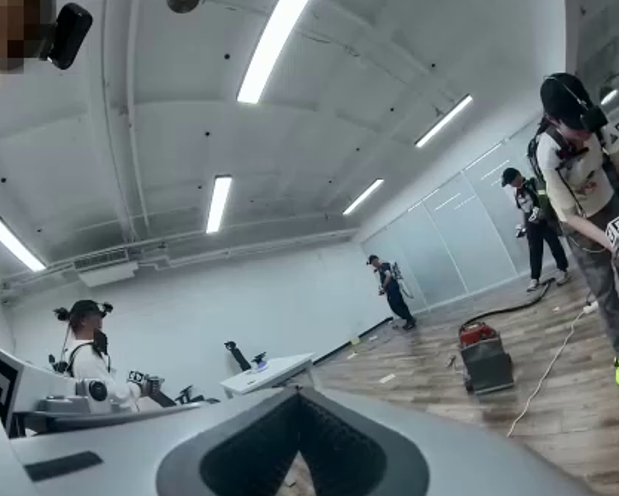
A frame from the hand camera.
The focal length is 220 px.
**Question:** From this vantage point, how far off is point (486, 165)?
**Answer:** 386 cm

**Question:** farther from camera: point (340, 137) or point (495, 386)?
**Answer:** point (340, 137)

**Question:** What is the depth value of point (291, 262)?
**Answer:** 557 cm

